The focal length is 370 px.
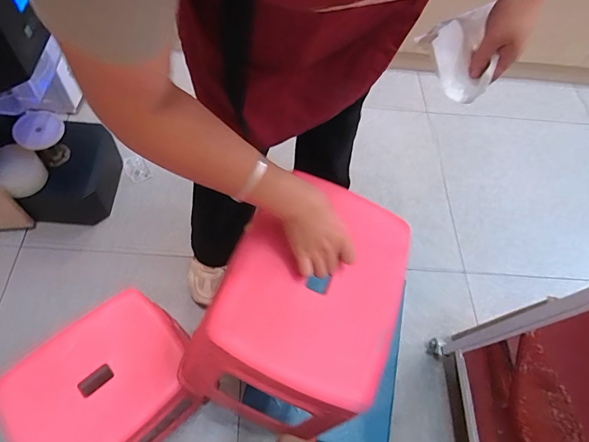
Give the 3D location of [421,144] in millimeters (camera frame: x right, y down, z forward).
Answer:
(424, -261, 1330)

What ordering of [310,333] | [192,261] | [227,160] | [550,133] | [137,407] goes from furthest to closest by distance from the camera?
[550,133] → [192,261] → [137,407] → [310,333] → [227,160]

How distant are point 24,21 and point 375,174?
991 millimetres

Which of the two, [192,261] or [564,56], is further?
[564,56]

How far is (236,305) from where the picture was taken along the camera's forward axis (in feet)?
1.388

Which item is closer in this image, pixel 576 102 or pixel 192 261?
pixel 192 261

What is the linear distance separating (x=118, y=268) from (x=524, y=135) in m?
1.511

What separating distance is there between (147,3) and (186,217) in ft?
2.729

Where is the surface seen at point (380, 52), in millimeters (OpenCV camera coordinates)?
(122, -247, 568)

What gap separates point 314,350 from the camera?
427 millimetres

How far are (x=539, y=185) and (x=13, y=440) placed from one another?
1.585 m

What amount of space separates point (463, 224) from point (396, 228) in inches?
29.25

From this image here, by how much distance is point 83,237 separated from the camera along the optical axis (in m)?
0.959

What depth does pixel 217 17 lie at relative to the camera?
0.370 m

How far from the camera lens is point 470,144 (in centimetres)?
140.4

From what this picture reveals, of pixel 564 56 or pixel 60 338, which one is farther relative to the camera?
pixel 564 56

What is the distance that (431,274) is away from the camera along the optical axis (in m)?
1.086

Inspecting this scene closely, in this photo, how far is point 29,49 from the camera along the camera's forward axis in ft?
1.915

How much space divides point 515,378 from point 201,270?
66.2cm

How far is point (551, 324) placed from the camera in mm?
619

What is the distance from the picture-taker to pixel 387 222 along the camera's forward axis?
54.4 centimetres

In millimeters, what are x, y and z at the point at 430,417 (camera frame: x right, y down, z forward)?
(309, 456, 886)

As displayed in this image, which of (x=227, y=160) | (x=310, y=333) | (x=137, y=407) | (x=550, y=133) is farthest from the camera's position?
(x=550, y=133)
